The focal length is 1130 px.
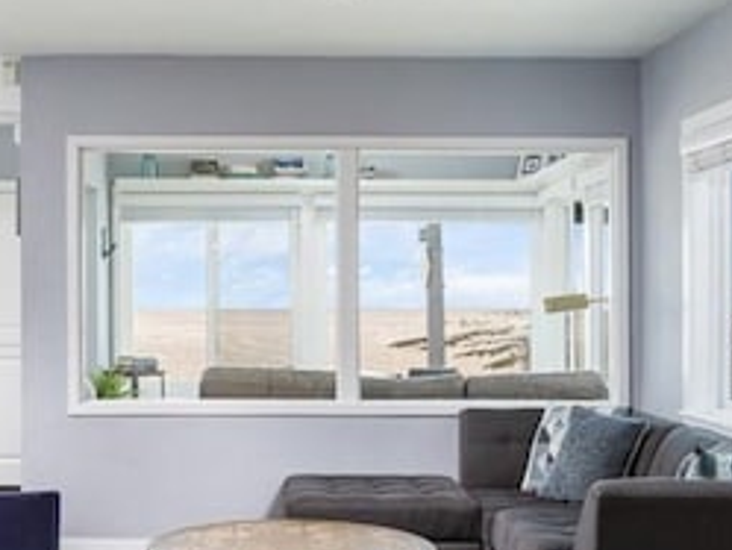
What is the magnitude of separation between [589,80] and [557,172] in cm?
51

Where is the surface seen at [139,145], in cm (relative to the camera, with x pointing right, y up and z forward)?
(-115, 65, 564)

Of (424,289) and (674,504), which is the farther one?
(424,289)

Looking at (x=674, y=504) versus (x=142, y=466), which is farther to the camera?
(x=142, y=466)

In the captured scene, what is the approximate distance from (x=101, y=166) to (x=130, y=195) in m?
0.22

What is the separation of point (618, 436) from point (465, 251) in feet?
5.12

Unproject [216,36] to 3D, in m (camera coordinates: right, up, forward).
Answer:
(-0.70, 1.11, 5.27)

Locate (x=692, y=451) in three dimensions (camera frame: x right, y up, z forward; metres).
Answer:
(1.18, -0.65, 4.19)

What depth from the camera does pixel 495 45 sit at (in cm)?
552

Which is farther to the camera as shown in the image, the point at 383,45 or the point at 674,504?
the point at 383,45

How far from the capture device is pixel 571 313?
613 cm

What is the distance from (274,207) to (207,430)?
1.26 metres

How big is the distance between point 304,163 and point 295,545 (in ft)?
8.20

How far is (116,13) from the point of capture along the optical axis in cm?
479

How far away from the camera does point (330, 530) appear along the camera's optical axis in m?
4.30

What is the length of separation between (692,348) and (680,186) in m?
0.74

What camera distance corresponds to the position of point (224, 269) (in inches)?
239

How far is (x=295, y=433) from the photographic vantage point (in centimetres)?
563

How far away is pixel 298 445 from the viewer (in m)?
5.62

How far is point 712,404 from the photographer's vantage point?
5001 mm

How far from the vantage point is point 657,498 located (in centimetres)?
320
